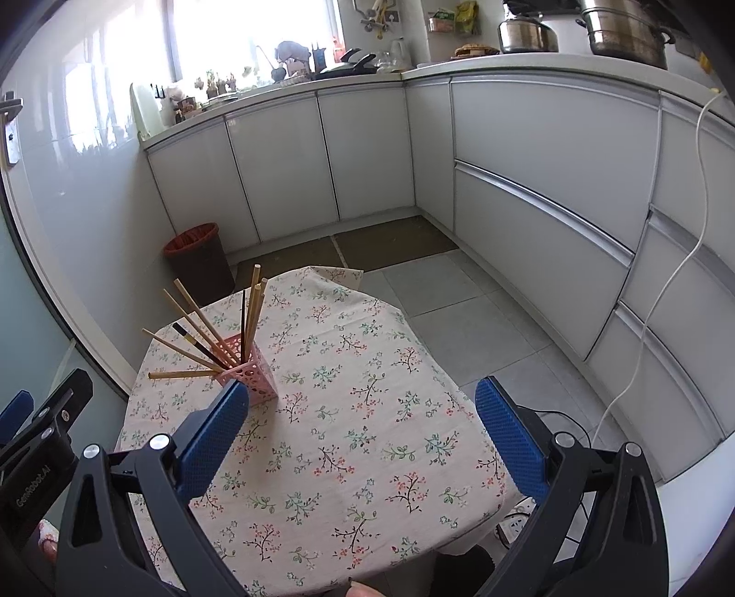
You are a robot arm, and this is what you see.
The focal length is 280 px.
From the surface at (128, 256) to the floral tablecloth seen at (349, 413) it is 91.2 cm.
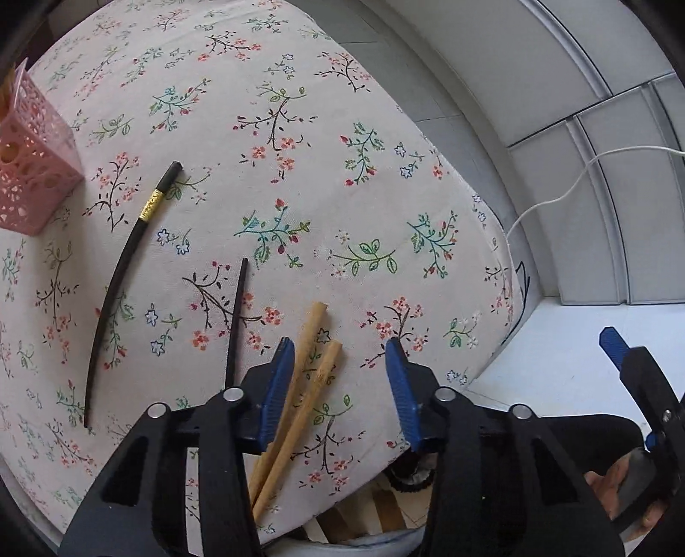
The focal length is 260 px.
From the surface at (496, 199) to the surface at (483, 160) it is 11.0 cm.
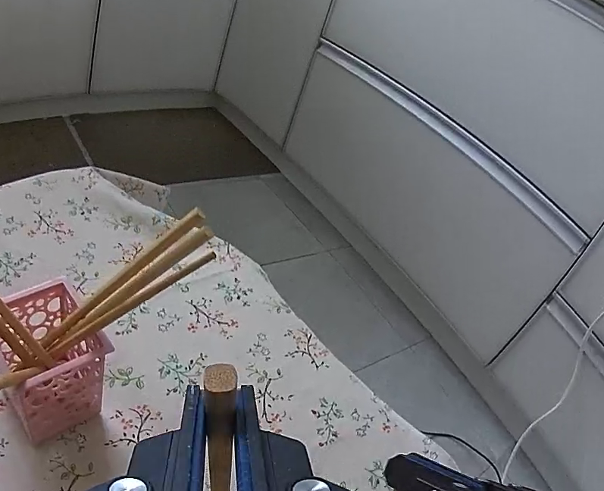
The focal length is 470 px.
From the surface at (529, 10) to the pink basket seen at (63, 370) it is 81.3 cm.
